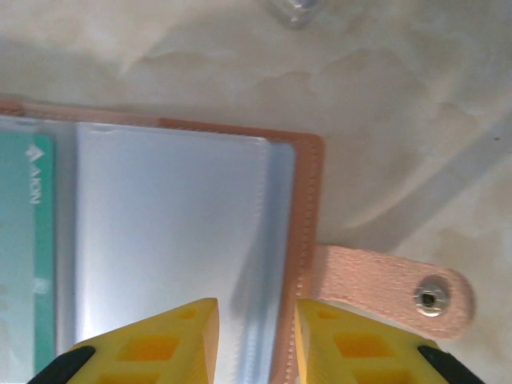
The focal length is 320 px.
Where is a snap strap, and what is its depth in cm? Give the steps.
Location: (388, 288)
Opposite edges: (314, 275), (474, 311)
Span in the image = sqrt((474 - 314)^2 + (311 - 275)^2) = 164 px
True span ≈ 5.2 cm
Distance = focal length * true span / span in the image = 320 * 5.2 / 164 = 10.1 cm
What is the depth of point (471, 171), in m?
0.124
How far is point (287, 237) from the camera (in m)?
0.116
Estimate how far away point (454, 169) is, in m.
0.124
